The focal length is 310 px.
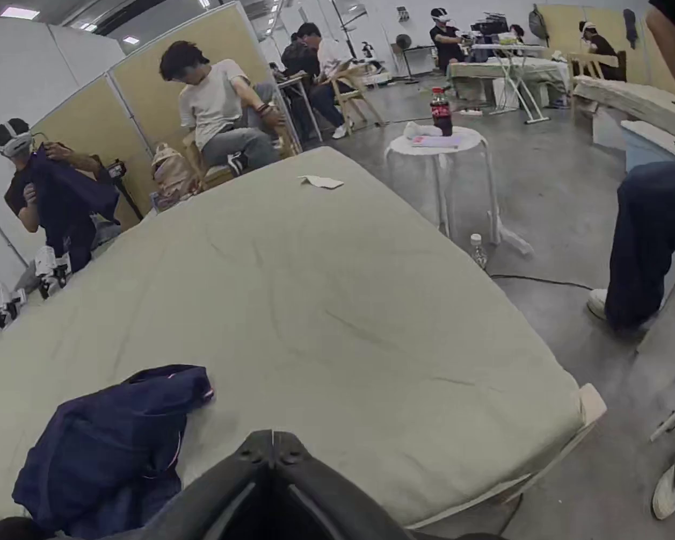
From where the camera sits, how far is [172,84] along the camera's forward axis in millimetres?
1610

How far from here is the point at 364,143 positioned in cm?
283.3

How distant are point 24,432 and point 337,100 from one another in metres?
3.465

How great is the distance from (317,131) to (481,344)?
3.272m

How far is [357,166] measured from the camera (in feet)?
2.802

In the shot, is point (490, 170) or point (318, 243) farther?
point (490, 170)

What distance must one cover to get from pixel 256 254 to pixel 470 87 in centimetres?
414.4

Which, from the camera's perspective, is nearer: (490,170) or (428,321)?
(428,321)

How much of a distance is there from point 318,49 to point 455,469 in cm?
342.9

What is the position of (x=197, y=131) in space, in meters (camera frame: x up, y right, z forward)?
(0.845, -0.777, 1.562)

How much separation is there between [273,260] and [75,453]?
0.430 m

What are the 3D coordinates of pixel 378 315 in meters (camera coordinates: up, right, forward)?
(-0.055, 0.052, 0.378)

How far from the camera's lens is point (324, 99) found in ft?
9.766

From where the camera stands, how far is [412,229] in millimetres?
519

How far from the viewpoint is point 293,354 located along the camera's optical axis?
0.354 metres

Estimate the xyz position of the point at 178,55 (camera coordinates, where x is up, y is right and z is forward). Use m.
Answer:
(1.219, -0.778, 1.260)

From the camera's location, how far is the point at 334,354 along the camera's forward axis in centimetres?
34.3

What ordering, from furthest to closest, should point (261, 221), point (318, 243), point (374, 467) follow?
point (261, 221) → point (318, 243) → point (374, 467)

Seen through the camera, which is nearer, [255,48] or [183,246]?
[183,246]

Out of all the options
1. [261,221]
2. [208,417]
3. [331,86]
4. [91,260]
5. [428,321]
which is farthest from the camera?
[331,86]

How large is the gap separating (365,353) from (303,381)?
76mm

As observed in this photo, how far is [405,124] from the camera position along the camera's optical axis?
10.145 feet

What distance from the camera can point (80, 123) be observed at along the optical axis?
1.477m
